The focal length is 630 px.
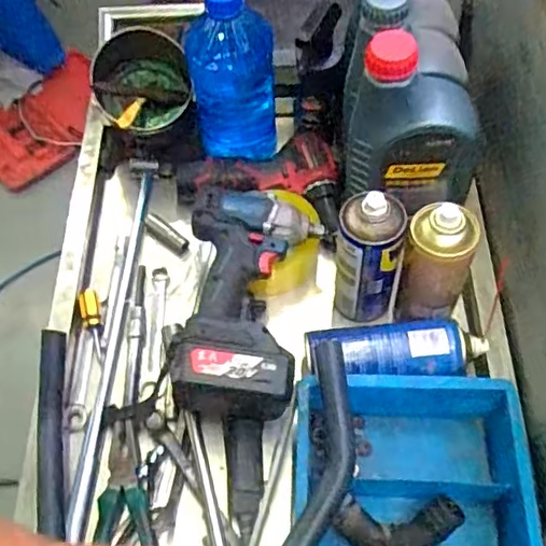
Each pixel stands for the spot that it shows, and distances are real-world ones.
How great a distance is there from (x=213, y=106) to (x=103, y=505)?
1.580 feet

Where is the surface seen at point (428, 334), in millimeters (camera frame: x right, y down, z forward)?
(157, 63, 645)

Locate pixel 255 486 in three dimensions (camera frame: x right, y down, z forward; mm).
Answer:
(-17, 210, 608)

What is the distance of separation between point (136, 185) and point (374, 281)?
0.360m

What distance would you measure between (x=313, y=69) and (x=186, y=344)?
37.7 centimetres

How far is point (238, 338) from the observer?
1.962 ft

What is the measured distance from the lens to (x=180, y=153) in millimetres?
809

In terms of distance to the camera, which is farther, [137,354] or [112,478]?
[137,354]

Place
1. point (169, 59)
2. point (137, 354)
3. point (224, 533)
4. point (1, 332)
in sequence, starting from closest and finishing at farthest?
point (224, 533) < point (137, 354) < point (169, 59) < point (1, 332)

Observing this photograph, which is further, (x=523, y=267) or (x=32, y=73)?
(x=32, y=73)

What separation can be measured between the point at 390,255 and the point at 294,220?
0.415 feet

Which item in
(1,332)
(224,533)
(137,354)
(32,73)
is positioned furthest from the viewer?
(32,73)

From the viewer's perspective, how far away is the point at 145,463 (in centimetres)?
62.9

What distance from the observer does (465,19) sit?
0.868 m

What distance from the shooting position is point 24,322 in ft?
5.663

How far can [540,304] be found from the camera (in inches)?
26.55

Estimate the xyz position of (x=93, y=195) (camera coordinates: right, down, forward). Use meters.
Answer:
(-0.243, -0.104, 0.839)

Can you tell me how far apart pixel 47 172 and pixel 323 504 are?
5.371 ft

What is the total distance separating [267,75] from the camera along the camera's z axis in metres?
0.752

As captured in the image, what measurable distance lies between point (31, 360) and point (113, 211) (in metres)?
1.049

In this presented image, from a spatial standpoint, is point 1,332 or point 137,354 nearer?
point 137,354

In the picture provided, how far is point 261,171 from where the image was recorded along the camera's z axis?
783 mm

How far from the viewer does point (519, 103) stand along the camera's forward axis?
71.8 cm
